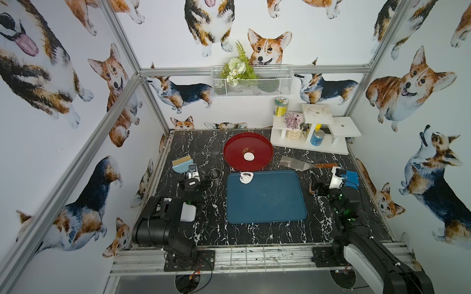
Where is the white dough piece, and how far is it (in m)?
(245, 177), 0.983 m
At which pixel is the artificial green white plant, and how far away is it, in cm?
(237, 68), 80.1 cm
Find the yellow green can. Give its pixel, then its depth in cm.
(281, 104), 103.2 cm
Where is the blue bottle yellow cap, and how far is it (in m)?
(317, 137), 1.082 m
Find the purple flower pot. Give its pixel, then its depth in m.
(294, 122), 0.966 m
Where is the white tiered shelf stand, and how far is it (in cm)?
(316, 128), 108.2 cm
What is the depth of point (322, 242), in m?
0.796
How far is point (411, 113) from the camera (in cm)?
75.7
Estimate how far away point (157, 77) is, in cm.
98.0
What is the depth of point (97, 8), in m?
0.701
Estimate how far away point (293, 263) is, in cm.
75.0
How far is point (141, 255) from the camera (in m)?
0.785
